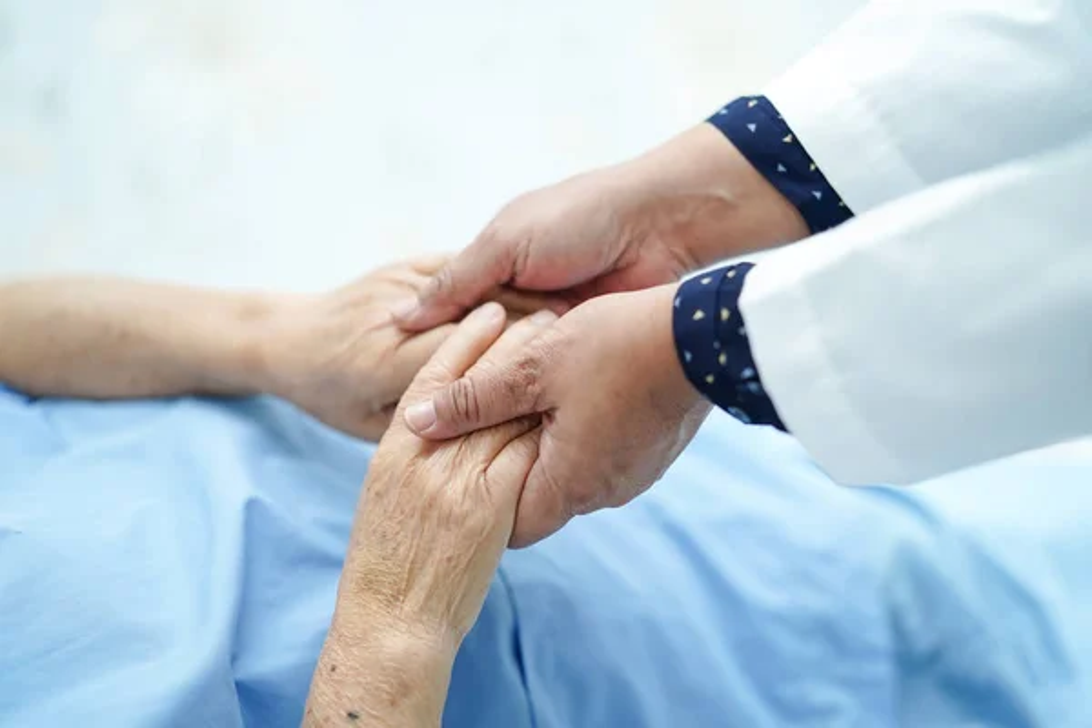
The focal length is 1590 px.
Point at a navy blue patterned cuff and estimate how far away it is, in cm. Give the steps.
Location: (721, 344)
Edges: (699, 275), (747, 421)
Apparent size = sqrt((747 - 699)**2 + (421 - 275)**2) = 154 px
Real size ~ 7.0 cm
Depth = focal length * real size / apparent size = 1590 * 7.0 / 154 = 72.3 cm
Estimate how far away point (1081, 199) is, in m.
0.689
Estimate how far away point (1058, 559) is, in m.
0.868
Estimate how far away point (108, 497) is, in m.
0.831
